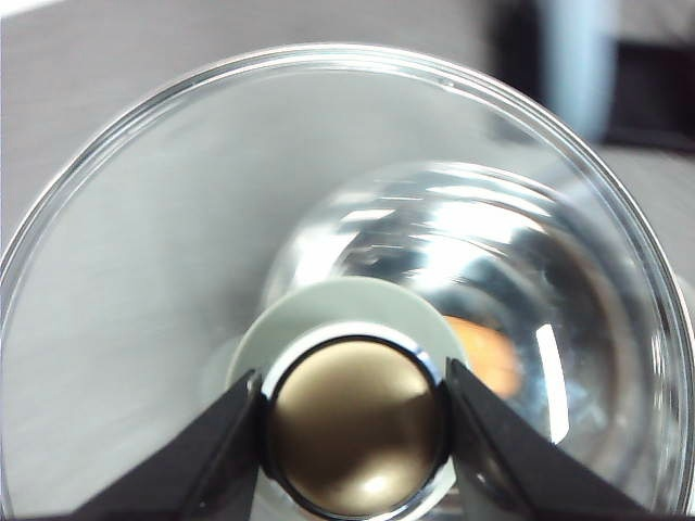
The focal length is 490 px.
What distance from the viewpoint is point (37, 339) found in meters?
0.428

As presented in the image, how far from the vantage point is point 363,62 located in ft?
0.605

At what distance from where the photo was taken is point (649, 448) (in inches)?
6.89

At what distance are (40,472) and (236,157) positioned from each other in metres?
0.315

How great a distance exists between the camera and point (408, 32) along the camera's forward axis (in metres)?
0.515

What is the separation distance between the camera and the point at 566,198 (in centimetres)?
19.6

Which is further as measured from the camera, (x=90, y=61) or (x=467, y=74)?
(x=90, y=61)

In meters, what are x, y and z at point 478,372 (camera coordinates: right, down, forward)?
(0.067, 0.065, 0.282)

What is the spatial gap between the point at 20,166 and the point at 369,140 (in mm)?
333

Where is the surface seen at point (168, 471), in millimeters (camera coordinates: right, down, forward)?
(-28, 31, 71)

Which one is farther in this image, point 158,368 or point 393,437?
point 158,368

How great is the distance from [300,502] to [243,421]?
21 mm

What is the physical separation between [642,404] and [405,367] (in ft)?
0.415

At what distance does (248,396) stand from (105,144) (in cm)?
11.2

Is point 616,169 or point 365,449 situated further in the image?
point 616,169

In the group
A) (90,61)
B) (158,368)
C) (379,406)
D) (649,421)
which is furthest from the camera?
(90,61)

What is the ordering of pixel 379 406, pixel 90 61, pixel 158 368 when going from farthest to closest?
pixel 90 61, pixel 158 368, pixel 379 406

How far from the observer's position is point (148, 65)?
0.500 m

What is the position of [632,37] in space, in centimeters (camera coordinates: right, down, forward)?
(28.6, -23.5, 52.2)

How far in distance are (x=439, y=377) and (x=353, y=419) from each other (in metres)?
0.020

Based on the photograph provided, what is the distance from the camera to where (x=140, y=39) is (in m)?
0.507

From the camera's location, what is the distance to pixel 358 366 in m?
0.101

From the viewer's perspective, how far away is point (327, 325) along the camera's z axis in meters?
0.107
